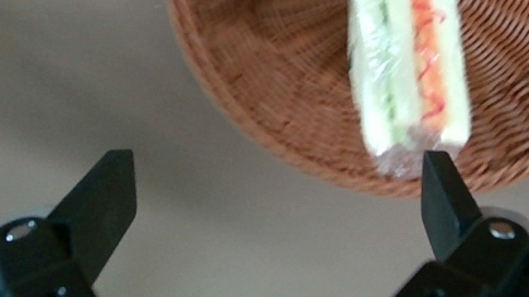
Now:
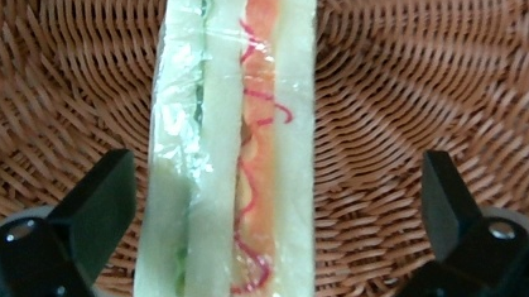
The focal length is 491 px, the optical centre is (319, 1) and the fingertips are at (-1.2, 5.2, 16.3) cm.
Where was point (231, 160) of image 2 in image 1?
[409, 44]
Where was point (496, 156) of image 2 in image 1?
out of view
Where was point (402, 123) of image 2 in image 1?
[505, 44]
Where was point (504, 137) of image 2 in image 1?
out of view
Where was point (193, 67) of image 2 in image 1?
out of view
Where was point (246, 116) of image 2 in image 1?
[415, 20]
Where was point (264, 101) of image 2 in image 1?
[426, 10]
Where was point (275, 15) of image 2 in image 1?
out of view
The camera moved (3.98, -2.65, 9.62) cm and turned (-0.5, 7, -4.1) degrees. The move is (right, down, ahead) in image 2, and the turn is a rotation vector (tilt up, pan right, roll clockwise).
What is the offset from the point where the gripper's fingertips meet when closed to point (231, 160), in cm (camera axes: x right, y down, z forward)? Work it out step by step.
Match in image 1: (409, 44)
Lens distortion: small
With the camera's turn undone = (409, 44) rotated by (0.5, -7, 4.1) degrees = (345, 43)
Disparity in y = 43 - 160 = -117 px
Pixels from centre = 43 - 1 = 42 px
Depth = (focal length * move down - pixels from centre * move ahead) / disparity = (491 * (-2.65) - 42 * 9.62) / (-117) = (-1301.15 - 404.04) / (-117) = -1705.19 / (-117) = 14.6 cm
Right of the camera = (x - centre x) * depth / focal length = (231 - 319) * 14.6 / 491 = -2.6 cm
Down from the camera = (y - centre y) * depth / focal length = (160 - 1) * 14.6 / 491 = 4.7 cm
Offset = (right, down, depth) - fingertips = (-2.6, 4.7, 14.6) - (-1.2, 5.2, 16.3) = (-1.4, -0.5, -1.7) cm
Between the fingers? yes
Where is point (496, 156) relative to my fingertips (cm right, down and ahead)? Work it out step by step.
Match in image 1: out of view, so can't triangulate
Depth ~ 22.9 cm
Right of the camera = (x - centre x) * depth / focal length = (496 - 319) * 22.9 / 491 = 8.3 cm
Down from the camera = (y - centre y) * depth / focal length = (156 - 1) * 22.9 / 491 = 7.2 cm
Offset = (right, down, depth) - fingertips = (8.3, 7.2, 22.9) - (-1.2, 5.2, 16.3) = (9.5, 2.0, 6.6) cm
Between the fingers? no
